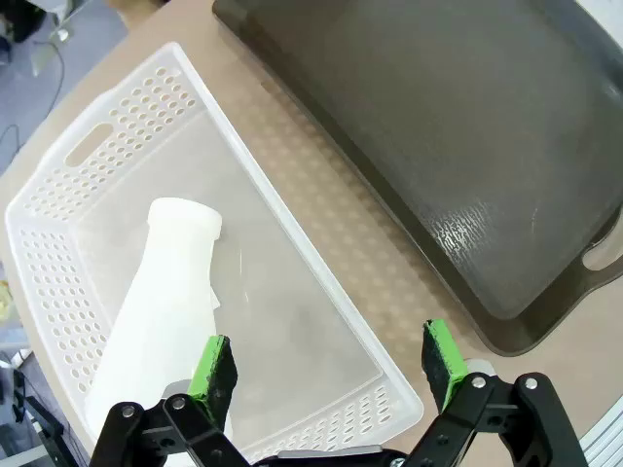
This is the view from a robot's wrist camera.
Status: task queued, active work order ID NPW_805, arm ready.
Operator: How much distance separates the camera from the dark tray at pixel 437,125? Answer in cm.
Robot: Roughly 24.8 centimetres.
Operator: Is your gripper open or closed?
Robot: Open
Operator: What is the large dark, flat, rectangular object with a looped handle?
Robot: A griddle pan or tray
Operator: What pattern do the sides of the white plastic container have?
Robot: Its sides are covered with rows of small holes.
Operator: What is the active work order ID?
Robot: NPW_805
